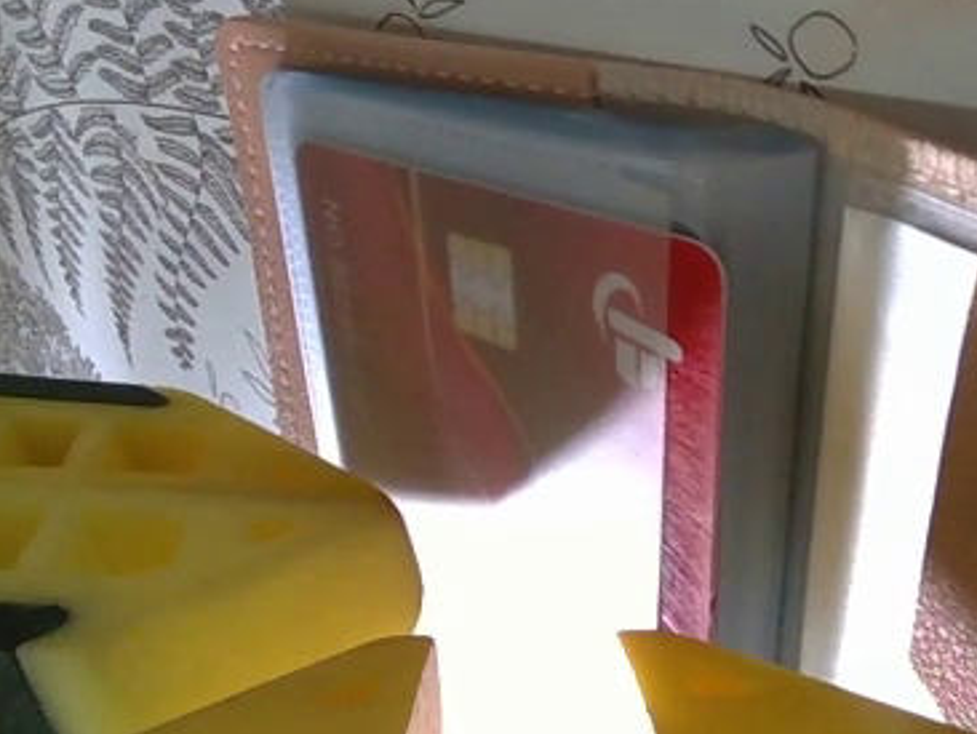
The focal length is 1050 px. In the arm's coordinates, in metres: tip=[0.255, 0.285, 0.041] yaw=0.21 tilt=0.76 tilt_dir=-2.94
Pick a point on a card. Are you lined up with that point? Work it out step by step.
Card: at (508, 326)
Spot straight below the gripper: (649, 580)
Error right in the image ~ -0.018 m
Error up in the image ~ 0.023 m
Image right, in the arm's axes = (cos(yaw), sin(yaw)) = (cos(0.21), sin(0.21)) = (0.978, 0.208)
Image up, in the arm's axes = (-sin(yaw), cos(yaw)) = (-0.208, 0.978)
Move = error right * image right + error up * image up = -0.018 * (0.978, 0.208) + 0.023 * (-0.208, 0.978) = (-0.022, 0.019) m
Target = tip + move = (0.255, 0.285) + (-0.022, 0.019) = (0.233, 0.304) m
Length of the move = sqrt((-0.022)**2 + 0.019**2) = 0.029 m
Lined up (within 0.02 m)? 0.029 >= 0.02, so no
